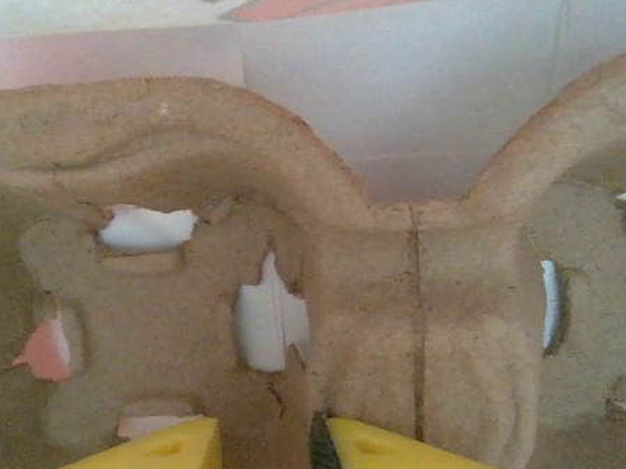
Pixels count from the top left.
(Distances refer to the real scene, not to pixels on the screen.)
(1) For the log: distance between the point at (2, 207) and the point at (239, 254)? Roughly is fine. Tell me briefly.
Solution: Around 0.05m.
(2) Looking at this photo, would you say the point at (36, 120) is nearer to the camera than the point at (239, 254)?
Solution: Yes
(3) Please tell me the depth of the point at (510, 72) as seen from the camera. Roughly is fine. Answer in a sentence.
Solution: It's roughly 0.11m from the lens.
(4) Camera-to-point at (2, 207) range? Roughly is fine. Tell me briefly.
Solution: Looks like 0.10m.
